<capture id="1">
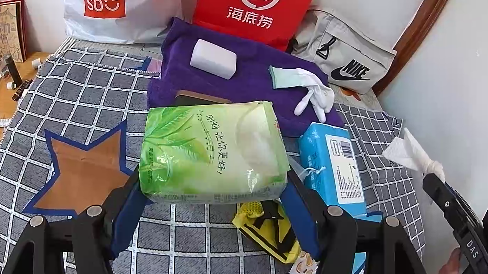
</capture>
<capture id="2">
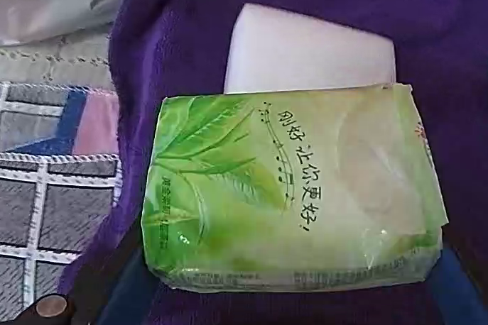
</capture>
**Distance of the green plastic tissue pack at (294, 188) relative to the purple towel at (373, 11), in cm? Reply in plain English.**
The segment joining the purple towel at (373, 11) and the green plastic tissue pack at (294, 188) has a length of 17.2 cm.

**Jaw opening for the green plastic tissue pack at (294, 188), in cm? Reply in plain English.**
The width across the green plastic tissue pack at (294, 188) works out to 7.5 cm.

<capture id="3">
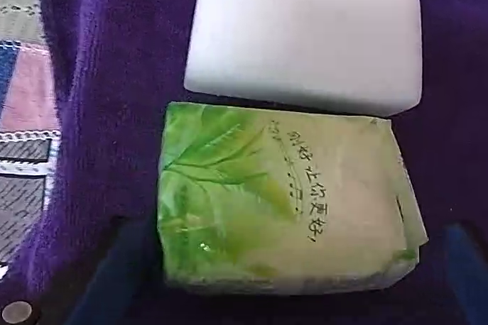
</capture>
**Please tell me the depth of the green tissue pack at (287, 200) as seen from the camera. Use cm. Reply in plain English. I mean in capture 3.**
The z-distance from the camera to the green tissue pack at (287, 200) is 11.8 cm.

